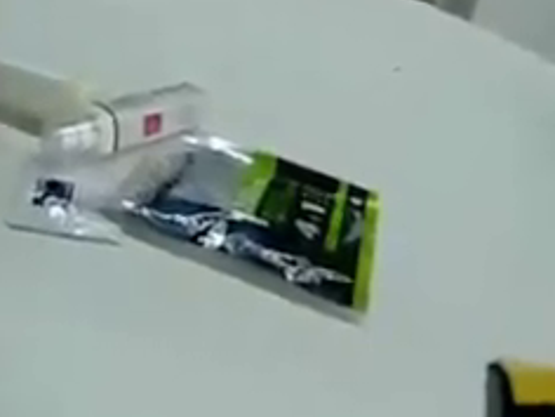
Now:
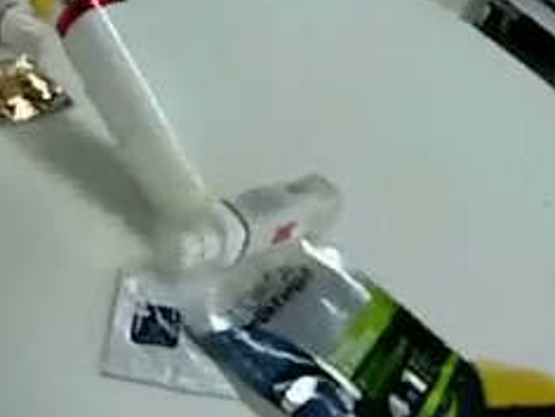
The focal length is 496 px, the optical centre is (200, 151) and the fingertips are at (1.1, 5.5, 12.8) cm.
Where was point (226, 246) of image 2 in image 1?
[102, 133]
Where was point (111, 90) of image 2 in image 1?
out of view
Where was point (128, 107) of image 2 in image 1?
out of view
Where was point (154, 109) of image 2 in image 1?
[21, 67]
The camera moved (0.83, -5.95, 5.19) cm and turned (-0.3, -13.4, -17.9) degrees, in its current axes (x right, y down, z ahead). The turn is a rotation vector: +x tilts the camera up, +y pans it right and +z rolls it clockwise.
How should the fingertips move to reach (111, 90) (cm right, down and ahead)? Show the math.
Match in image 1: out of view, so can't triangulate
Depth by eye ~ 25.6 cm
Right of the camera = (x - centre x) * depth / focal length = (111 - 200) * 25.6 / 496 = -4.6 cm
Down from the camera = (y - centre y) * depth / focal length = (90 - 151) * 25.6 / 496 = -3.1 cm
Offset = (right, down, depth) - fingertips = (-4.6, -3.1, 25.6) - (1.1, 5.5, 12.8) = (-5.7, -8.6, 12.8) cm
Would the fingertips close on that exact spot? no
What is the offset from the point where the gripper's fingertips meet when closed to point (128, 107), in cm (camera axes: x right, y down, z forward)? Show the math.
Match in image 1: out of view, so can't triangulate
Depth by eye ~ 25.5 cm
Right of the camera = (x - centre x) * depth / focal length = (128 - 200) * 25.5 / 496 = -3.7 cm
Down from the camera = (y - centre y) * depth / focal length = (107 - 151) * 25.5 / 496 = -2.3 cm
Offset = (right, down, depth) - fingertips = (-3.7, -2.3, 25.5) - (1.1, 5.5, 12.8) = (-4.8, -7.8, 12.7) cm
Would the fingertips close on that exact spot? no
